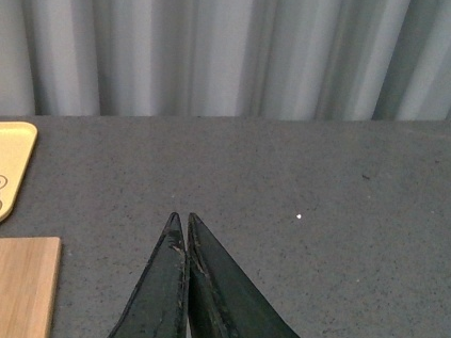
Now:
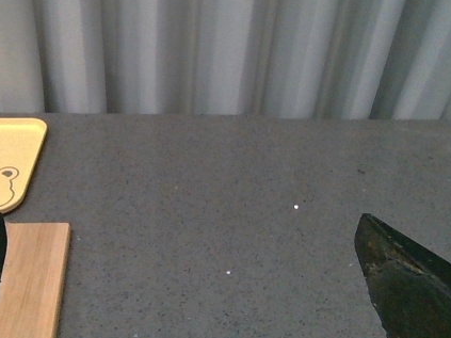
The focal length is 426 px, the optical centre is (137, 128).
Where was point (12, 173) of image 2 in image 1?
[0, 181]
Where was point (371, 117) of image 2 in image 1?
[374, 118]
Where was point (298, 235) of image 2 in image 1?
[301, 247]
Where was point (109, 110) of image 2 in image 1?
[102, 112]
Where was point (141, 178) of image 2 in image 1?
[136, 186]
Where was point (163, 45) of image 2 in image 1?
[158, 44]
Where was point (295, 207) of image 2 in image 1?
[298, 216]
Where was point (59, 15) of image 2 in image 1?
[48, 14]
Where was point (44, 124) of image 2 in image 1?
[34, 128]
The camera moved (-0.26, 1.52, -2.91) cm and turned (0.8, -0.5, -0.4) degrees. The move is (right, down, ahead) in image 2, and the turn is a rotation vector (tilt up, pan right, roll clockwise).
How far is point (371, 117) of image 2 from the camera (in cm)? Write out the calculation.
Match in image 1: (374, 118)
Lens distortion: small
Corrected for the turn = (374, 118) rotated by (-0.8, 0.5, 0.4) degrees = (379, 126)
Parallax in y = 126 − 117 = 9 px, too small to triangulate
Estimated depth ≈ 77.1 cm
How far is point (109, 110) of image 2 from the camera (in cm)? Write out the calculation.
Match in image 1: (102, 112)
Lens distortion: small
Corrected for the turn = (102, 112) rotated by (-0.8, 0.5, 0.4) degrees = (106, 118)
Parallax in y = 118 − 110 = 8 px, too small to triangulate
Estimated depth ≈ 80.2 cm
